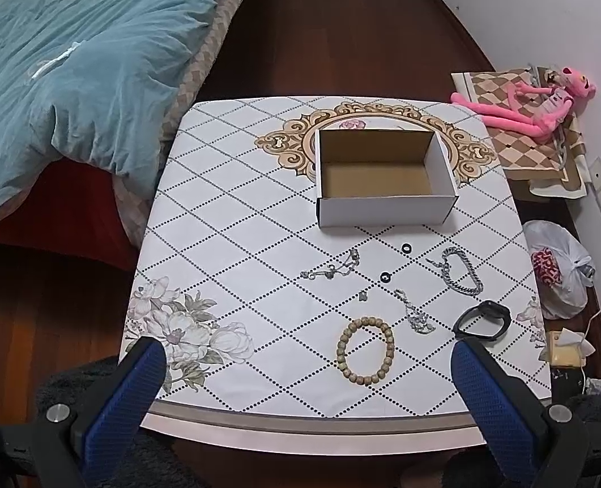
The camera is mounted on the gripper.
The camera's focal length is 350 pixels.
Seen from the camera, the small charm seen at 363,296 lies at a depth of 17 inches.
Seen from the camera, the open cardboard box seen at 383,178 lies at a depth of 20 inches.
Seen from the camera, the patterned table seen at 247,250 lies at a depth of 18 inches.
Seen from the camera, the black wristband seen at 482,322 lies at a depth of 16 inches.
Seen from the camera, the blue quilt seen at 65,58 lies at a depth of 17 inches.
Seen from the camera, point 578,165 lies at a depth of 30 inches.
